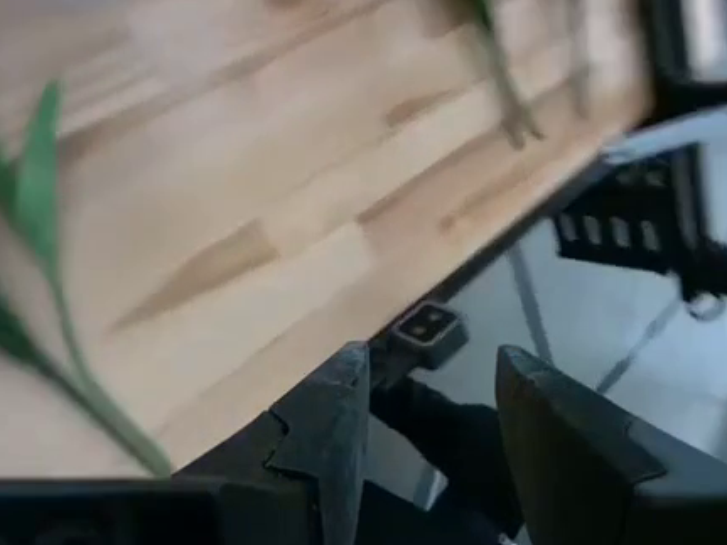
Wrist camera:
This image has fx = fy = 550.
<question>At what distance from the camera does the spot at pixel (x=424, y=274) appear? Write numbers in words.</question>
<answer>Forty-six centimetres</answer>
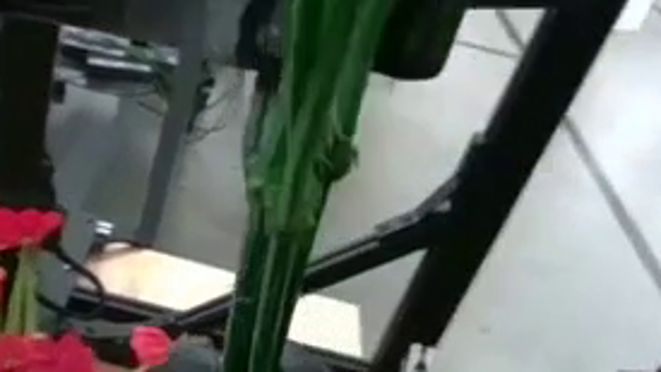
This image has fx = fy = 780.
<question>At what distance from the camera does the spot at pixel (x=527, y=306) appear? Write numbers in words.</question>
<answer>Two hundred sixty-three centimetres</answer>
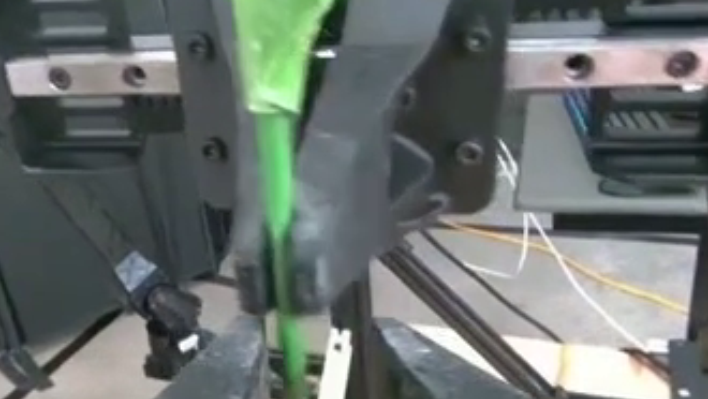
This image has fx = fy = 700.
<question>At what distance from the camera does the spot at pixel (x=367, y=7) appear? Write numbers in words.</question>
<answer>Thirteen centimetres</answer>
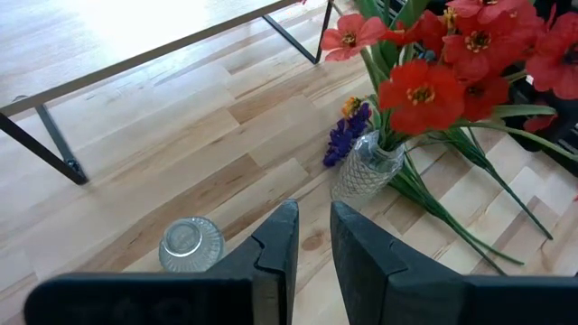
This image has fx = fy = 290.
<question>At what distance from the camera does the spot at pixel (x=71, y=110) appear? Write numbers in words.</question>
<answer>Forty-one centimetres</answer>
